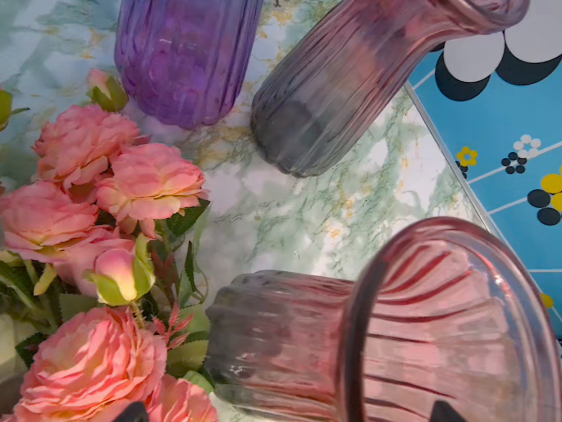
hand-frame displacement to the purple vase at column 192, row 4: Left by 2.2 inches, up by 4.4 inches and forward by 7.1 inches.
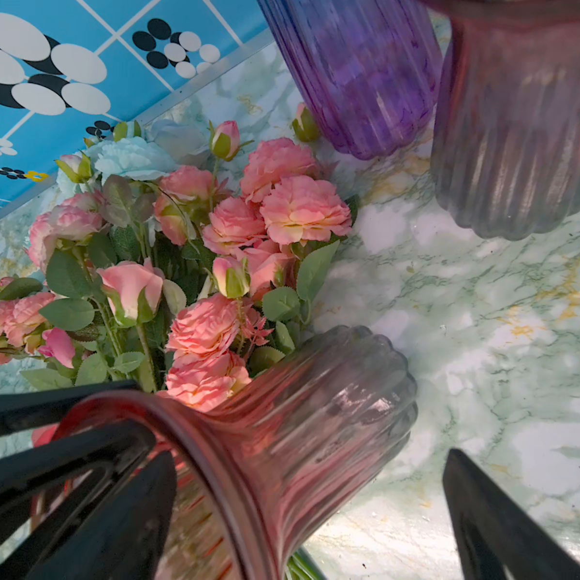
hand-frame displacement to the pale blue flower at column 133, row 158: Left by 6.0 inches, up by 2.1 inches and forward by 9.5 inches.
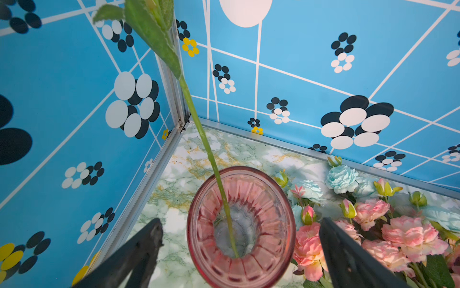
hand-frame displacement to the stem at column 414, row 266: Right by 11.9 inches, down by 8.8 inches and forward by 3.4 inches.
